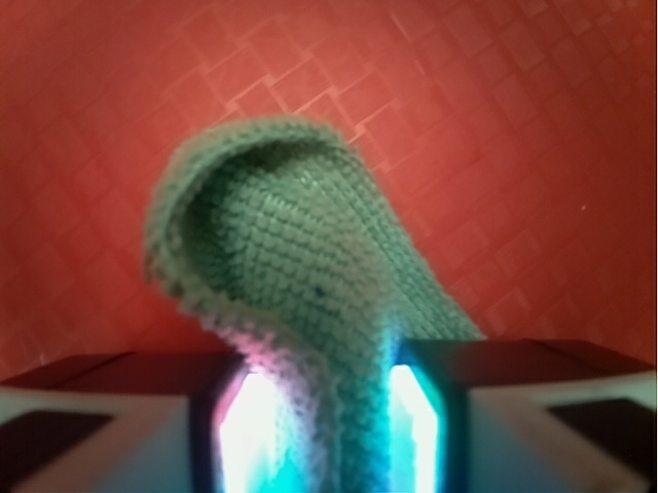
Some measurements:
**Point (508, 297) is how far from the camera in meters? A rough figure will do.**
0.07

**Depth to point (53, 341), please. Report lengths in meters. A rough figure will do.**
0.06

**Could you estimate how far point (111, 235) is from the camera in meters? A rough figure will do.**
0.06

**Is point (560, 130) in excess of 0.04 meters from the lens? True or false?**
true

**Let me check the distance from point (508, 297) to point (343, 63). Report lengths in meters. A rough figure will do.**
0.06

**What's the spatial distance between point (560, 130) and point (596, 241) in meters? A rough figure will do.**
0.03

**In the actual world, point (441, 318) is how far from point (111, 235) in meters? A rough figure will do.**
0.07

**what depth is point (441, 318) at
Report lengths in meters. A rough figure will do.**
0.07

